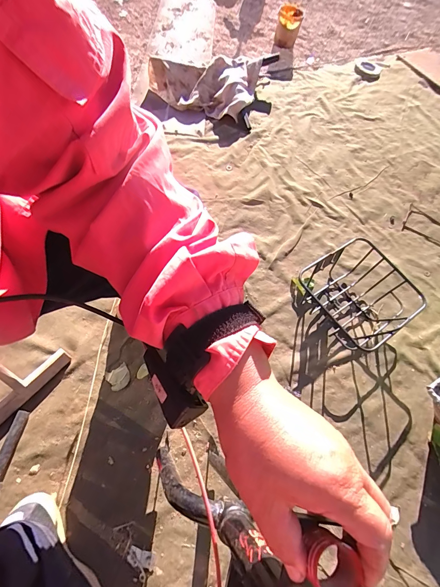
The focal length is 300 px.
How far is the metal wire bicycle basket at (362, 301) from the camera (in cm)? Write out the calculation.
Edges: (328, 252), (395, 334)
Real size ~ 28.8 cm
Apparent size = sqrt((395 - 328)**2 + (334 - 252)**2) = 106 px
Distance = focal length * real size / apparent size = 300 * 28.8 / 106 = 81.5 cm
